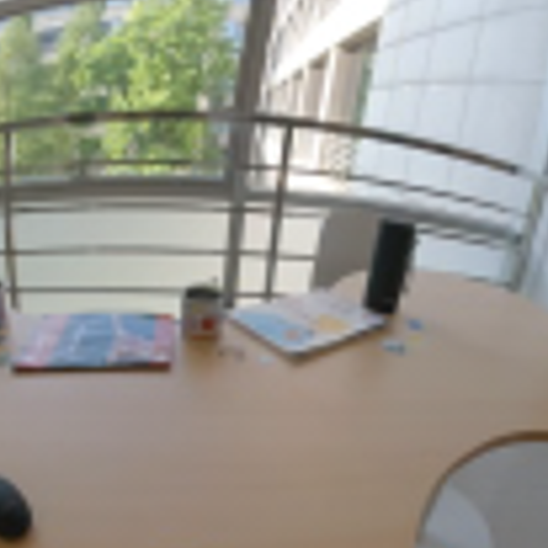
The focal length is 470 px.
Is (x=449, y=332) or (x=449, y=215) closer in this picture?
(x=449, y=332)

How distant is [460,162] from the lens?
7.172 feet

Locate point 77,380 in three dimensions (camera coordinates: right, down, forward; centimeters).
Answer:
(-30.7, 14.7, 66.2)

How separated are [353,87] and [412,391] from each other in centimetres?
208.1

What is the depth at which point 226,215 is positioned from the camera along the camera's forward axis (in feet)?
7.156

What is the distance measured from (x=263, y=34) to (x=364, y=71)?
72.4 cm

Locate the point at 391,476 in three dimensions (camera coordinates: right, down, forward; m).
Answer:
(0.145, 0.247, 0.525)

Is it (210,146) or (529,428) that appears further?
(210,146)

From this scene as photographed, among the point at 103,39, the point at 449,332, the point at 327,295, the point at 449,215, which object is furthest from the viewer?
the point at 449,215

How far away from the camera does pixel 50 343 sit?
0.751m

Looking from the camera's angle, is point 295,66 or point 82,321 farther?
point 295,66

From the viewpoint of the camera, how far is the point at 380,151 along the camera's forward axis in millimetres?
2181

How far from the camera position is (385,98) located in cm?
251.9

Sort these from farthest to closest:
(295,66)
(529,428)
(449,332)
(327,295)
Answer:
(295,66), (327,295), (449,332), (529,428)

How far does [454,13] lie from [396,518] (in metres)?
3.736

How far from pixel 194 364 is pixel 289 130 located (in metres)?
1.462

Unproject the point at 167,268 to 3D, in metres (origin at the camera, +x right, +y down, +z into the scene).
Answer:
(-0.512, -0.043, 2.225)

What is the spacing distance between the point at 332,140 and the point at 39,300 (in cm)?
160.0

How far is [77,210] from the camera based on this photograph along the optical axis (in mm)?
2065

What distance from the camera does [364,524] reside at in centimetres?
44.8

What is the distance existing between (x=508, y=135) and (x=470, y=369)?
229.9 cm

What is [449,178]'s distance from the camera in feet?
7.412

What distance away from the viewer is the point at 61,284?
216.5cm
